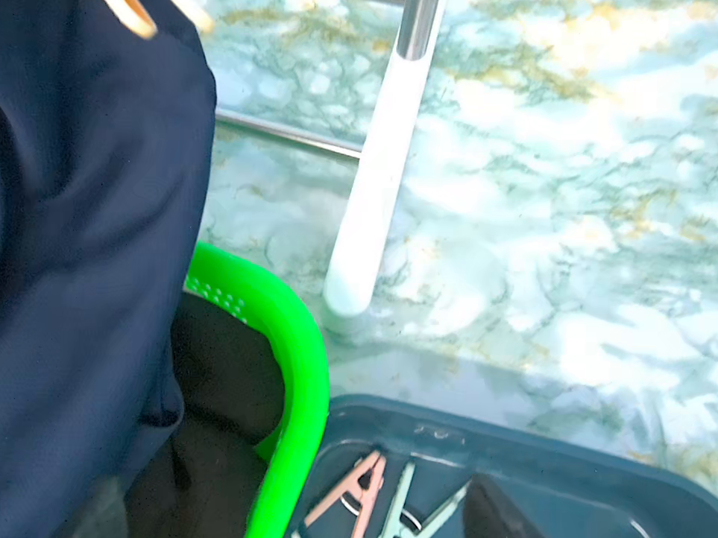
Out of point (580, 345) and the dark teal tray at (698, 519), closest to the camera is the dark teal tray at (698, 519).
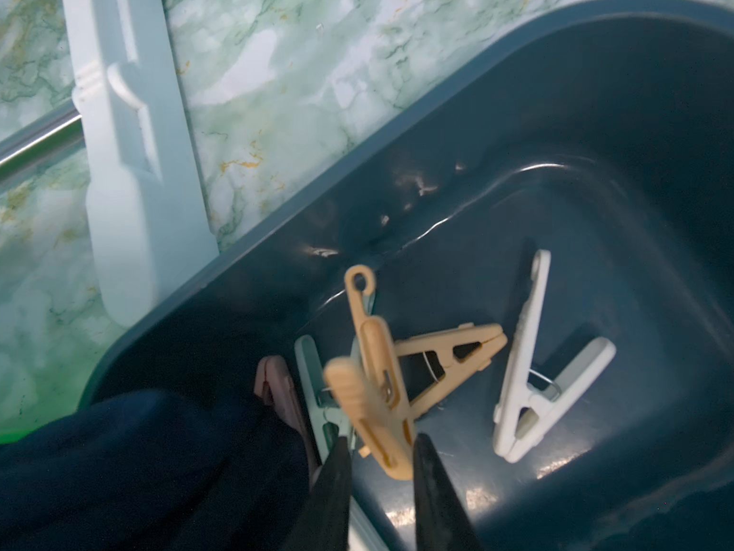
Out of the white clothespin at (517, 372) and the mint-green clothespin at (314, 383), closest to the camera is the white clothespin.
